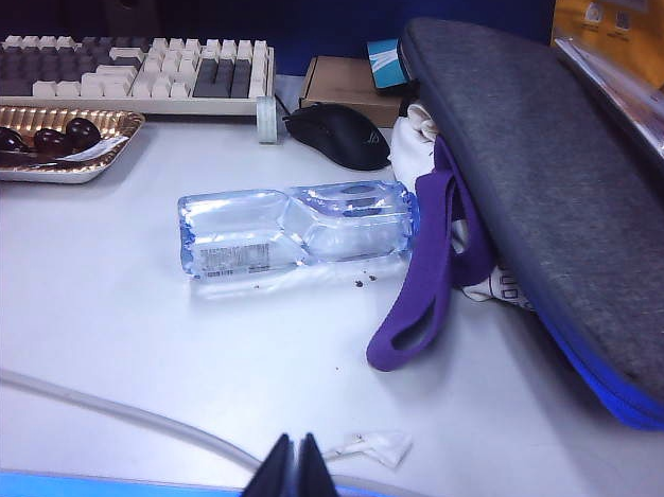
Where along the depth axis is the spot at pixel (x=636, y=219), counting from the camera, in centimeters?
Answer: Approximately 28.2 centimeters.
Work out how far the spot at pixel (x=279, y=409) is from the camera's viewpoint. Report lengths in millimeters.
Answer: Approximately 248 millimeters.
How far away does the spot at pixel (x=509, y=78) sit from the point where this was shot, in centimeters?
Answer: Approximately 39.8 centimeters.
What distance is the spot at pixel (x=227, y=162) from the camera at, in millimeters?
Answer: Approximately 469 millimeters.
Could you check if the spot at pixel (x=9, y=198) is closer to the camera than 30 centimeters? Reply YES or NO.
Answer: NO.
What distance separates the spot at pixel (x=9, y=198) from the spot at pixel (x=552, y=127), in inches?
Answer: Approximately 16.9 inches.
